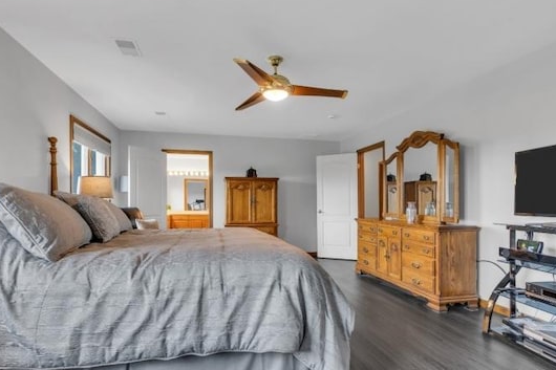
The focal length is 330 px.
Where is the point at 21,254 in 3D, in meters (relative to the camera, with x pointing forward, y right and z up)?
(1.52, -1.20, -0.33)

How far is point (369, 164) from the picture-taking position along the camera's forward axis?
583 centimetres

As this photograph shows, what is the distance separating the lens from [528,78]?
301 cm

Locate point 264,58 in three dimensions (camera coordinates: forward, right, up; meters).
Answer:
(2.98, -0.12, 1.12)

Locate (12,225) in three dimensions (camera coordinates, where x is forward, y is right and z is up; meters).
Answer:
(1.54, -1.26, -0.20)

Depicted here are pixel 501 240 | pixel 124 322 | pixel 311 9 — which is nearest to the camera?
pixel 124 322

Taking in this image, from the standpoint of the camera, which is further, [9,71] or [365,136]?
[365,136]

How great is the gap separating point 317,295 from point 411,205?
2.89 m

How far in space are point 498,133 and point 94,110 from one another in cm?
489

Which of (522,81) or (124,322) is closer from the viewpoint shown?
(124,322)

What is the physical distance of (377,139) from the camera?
18.0 ft

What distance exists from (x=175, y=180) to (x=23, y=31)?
562 centimetres

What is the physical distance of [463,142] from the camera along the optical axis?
3.69 metres

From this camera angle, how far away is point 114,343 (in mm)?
1445

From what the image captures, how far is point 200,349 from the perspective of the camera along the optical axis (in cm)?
150

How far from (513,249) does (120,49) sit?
11.8 feet

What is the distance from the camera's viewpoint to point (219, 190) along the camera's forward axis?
20.5 feet

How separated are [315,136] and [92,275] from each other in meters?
5.41

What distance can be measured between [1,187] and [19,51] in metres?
1.73

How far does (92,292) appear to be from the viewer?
1.47 metres

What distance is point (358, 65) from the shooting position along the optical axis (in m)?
3.16

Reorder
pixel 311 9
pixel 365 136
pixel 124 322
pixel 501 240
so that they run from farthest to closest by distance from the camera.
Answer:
pixel 365 136 > pixel 501 240 > pixel 311 9 > pixel 124 322

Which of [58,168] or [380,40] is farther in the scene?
[58,168]
